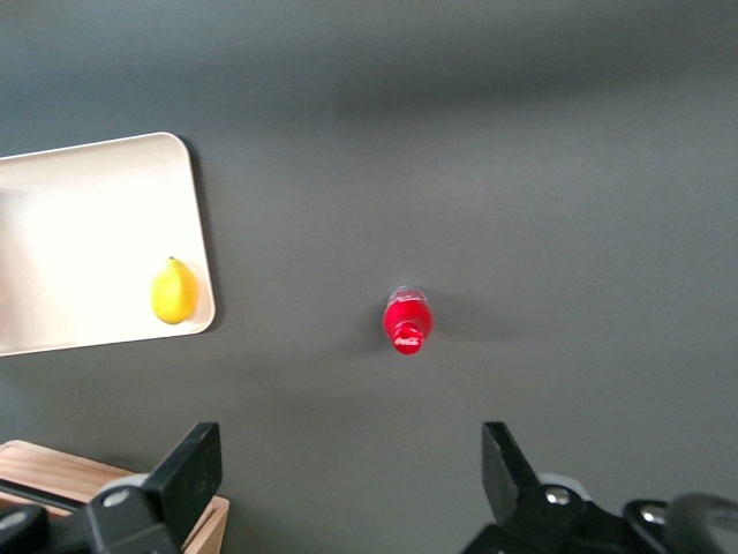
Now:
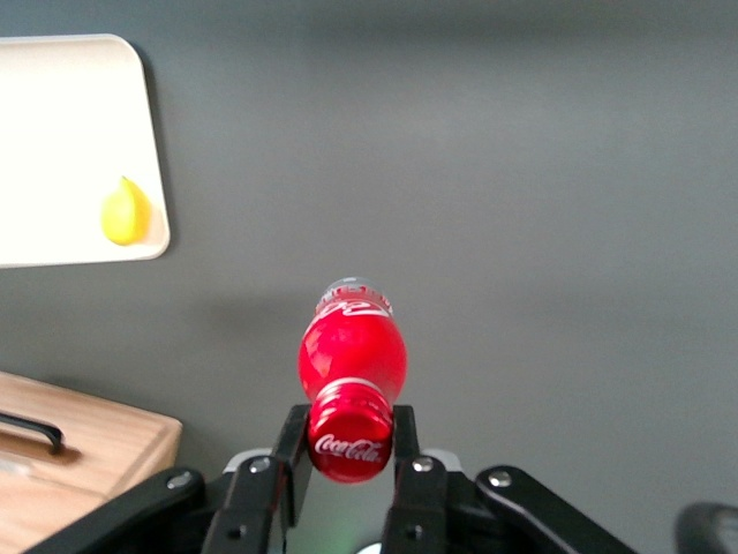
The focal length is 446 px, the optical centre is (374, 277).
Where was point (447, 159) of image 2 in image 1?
[485, 216]
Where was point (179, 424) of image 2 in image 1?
[227, 503]
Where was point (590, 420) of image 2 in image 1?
[679, 491]
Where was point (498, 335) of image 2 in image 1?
[558, 395]
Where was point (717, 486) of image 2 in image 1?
out of view
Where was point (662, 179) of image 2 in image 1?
[722, 216]
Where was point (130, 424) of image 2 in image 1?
hidden
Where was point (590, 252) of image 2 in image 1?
[651, 299]
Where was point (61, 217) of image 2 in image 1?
[117, 299]
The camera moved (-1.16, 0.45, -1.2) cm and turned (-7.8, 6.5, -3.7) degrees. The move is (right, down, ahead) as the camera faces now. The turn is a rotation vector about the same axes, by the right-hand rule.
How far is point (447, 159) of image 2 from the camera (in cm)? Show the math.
Same point in image 1: (485, 216)
Lens distortion: small
Without the rotation = (485, 216) rotated by (7.8, -6.5, 3.7) degrees = (440, 160)
Disparity in x = 440 - 447 = -7 px, too small to triangulate
Depth ≈ 56.9 cm
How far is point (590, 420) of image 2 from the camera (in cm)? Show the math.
Same point in image 1: (679, 491)
Lens distortion: small
Without the rotation = (679, 491) rotated by (7.8, -6.5, 3.7) degrees = (586, 425)
Disparity in y = 425 - 420 = 5 px, too small to triangulate
Depth ≈ 66.3 cm
